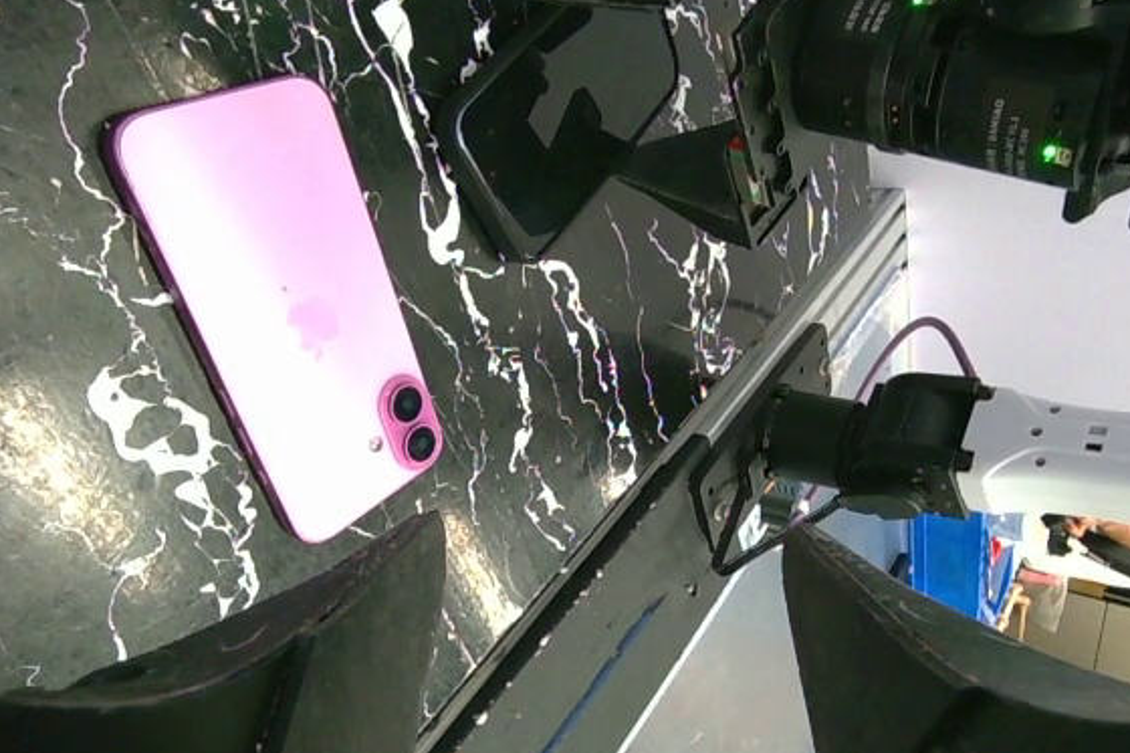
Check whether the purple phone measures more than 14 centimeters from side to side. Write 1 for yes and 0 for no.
0

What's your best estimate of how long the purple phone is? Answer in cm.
14.4 centimeters

